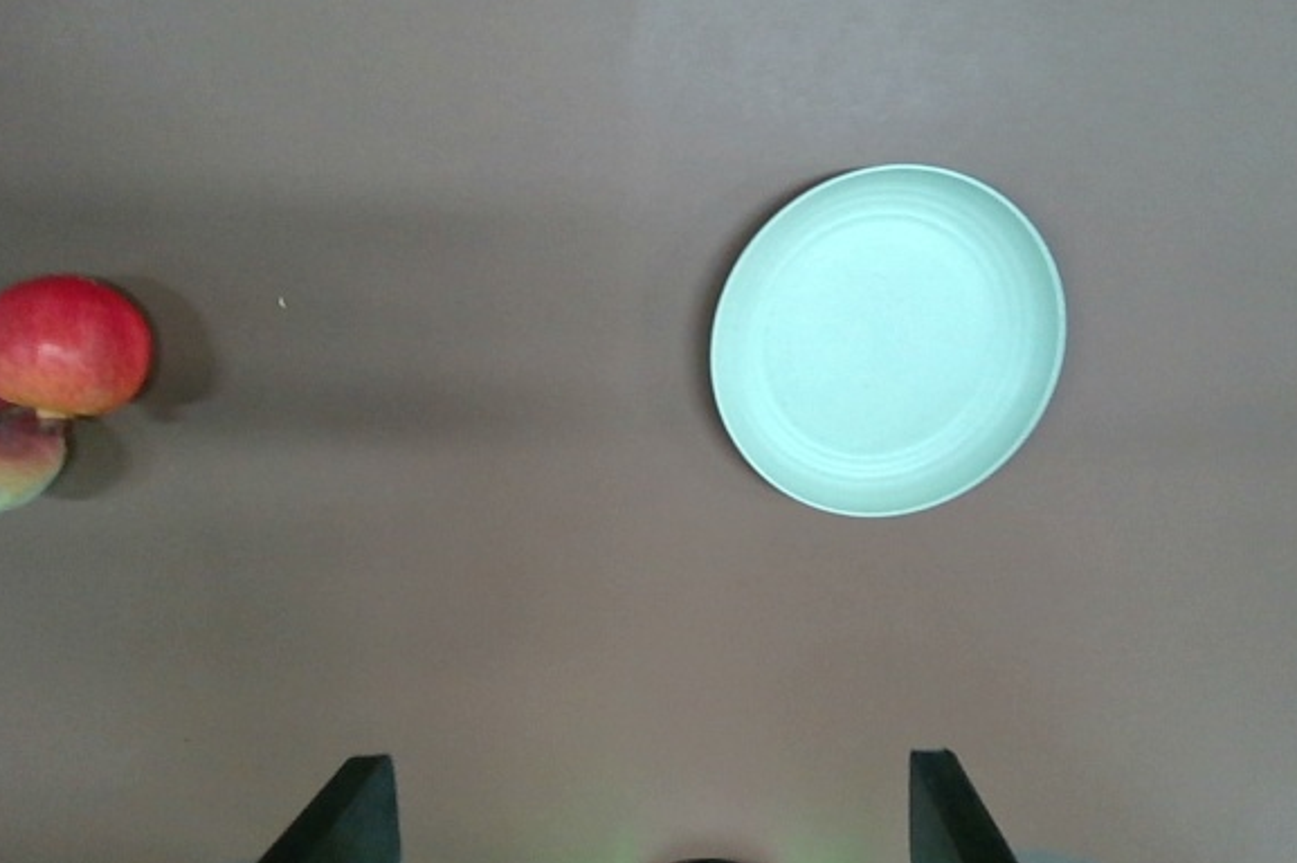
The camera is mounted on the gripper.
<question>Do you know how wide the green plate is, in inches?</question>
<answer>~9.0 inches</answer>
